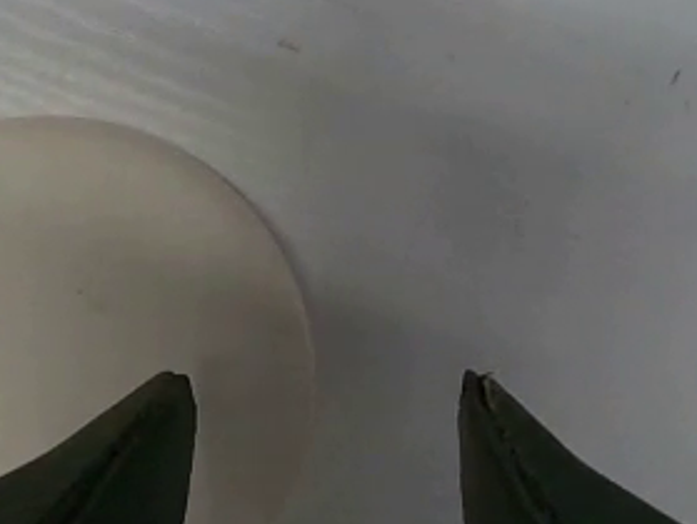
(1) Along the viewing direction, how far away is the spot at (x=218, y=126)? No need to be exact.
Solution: 6 inches, roughly.
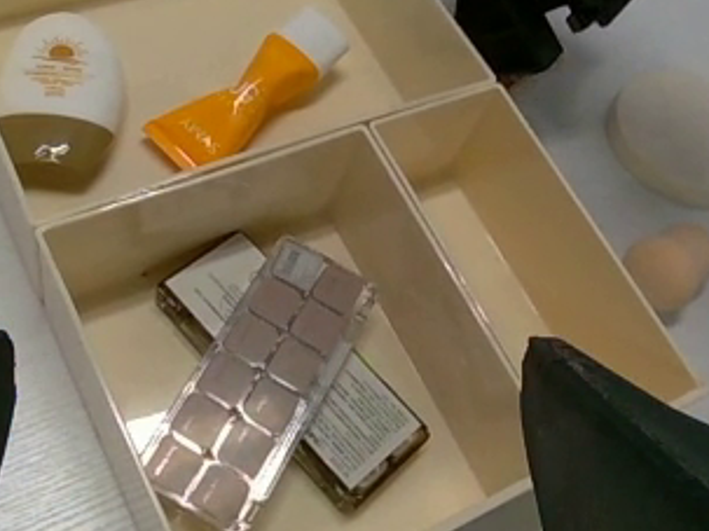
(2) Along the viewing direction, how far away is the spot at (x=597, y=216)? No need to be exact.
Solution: 20 inches, roughly.
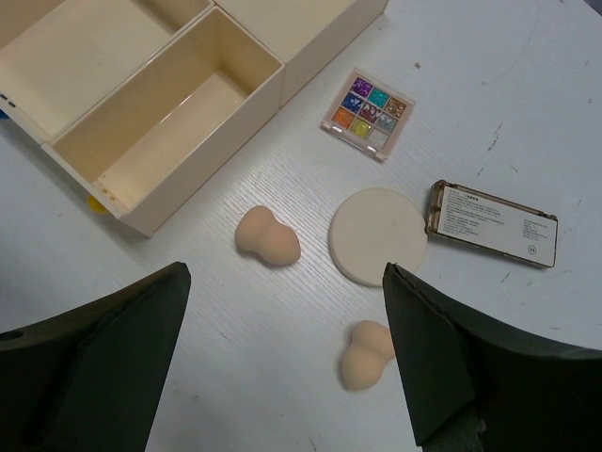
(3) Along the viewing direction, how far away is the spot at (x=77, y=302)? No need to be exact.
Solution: 12 inches, roughly.
